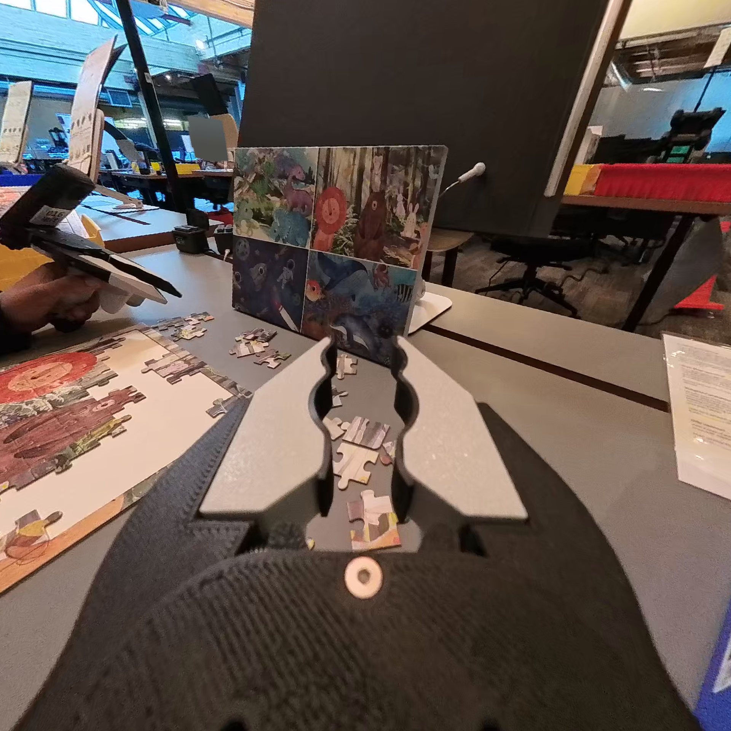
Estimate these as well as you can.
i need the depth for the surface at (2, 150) 174.1 cm.
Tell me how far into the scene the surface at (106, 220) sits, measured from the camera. 97.7 cm.
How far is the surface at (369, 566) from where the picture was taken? 5.2 cm.
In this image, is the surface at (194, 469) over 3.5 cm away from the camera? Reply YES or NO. YES.
